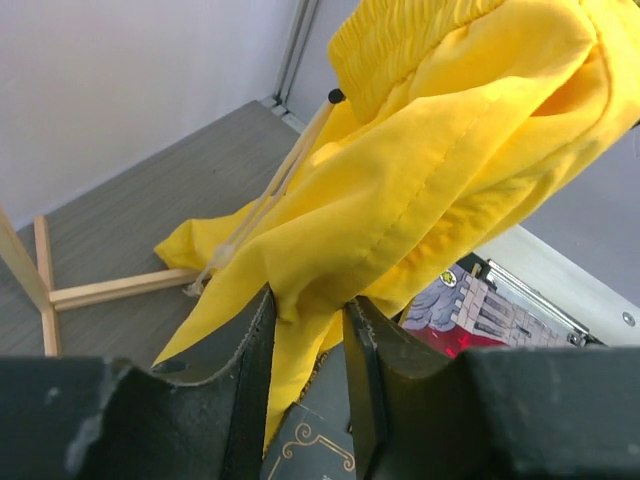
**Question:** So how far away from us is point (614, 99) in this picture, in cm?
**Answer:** 9.4cm

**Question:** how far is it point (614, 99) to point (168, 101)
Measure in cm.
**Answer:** 64.4cm

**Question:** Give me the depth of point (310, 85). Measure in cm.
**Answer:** 84.2cm

